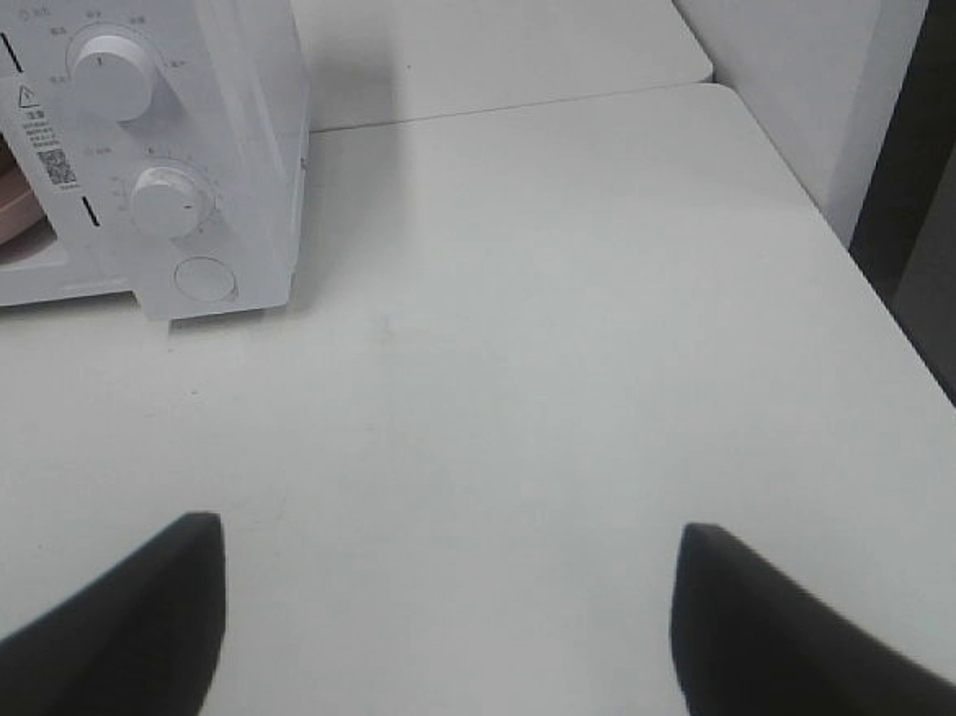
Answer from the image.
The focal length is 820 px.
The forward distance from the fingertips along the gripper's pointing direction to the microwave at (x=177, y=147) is 35 cm.
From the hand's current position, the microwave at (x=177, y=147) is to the left.
